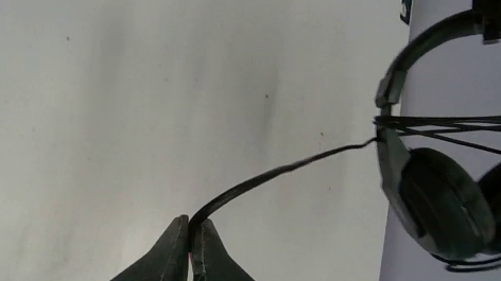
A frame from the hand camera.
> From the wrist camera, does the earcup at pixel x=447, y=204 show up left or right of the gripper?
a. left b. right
b. right
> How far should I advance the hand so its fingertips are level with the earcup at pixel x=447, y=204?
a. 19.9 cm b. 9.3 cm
b. 9.3 cm
